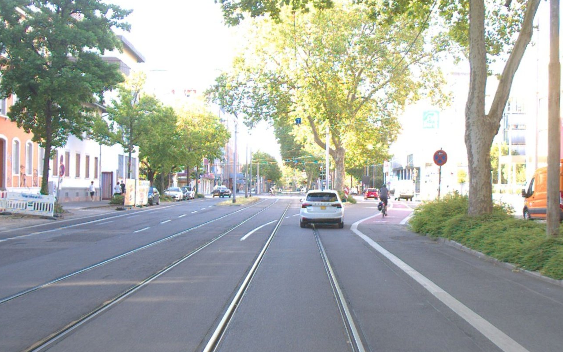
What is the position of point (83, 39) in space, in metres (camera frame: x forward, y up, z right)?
(34.20, 6.13, -9.34)

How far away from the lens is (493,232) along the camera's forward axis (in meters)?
17.6

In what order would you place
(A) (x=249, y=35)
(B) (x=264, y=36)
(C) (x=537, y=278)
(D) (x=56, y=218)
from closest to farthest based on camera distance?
(C) (x=537, y=278)
(D) (x=56, y=218)
(B) (x=264, y=36)
(A) (x=249, y=35)

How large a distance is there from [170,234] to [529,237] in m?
11.5

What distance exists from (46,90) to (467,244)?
23.8 metres

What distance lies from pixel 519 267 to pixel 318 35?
154 ft

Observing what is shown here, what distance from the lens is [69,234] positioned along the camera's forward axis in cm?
2309

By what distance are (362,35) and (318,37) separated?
16.8 feet

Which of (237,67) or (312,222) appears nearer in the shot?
(312,222)

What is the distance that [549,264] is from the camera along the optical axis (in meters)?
12.7

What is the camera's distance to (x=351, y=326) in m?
8.08

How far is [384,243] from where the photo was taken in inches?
783

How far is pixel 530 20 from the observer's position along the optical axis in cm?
2275

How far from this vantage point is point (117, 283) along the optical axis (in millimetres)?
11213

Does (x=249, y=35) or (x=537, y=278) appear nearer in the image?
(x=537, y=278)

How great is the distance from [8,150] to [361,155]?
42726mm

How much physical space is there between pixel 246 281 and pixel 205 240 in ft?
27.7

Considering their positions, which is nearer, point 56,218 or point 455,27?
point 455,27

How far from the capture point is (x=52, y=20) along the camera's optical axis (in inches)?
1416

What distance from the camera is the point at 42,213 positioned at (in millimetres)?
33753

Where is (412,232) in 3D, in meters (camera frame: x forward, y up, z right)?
(25.15, -1.92, 4.65)

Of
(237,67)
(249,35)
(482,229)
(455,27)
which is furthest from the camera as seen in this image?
(249,35)

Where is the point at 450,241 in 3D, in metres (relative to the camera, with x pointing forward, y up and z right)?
(20.51, -1.81, 4.92)
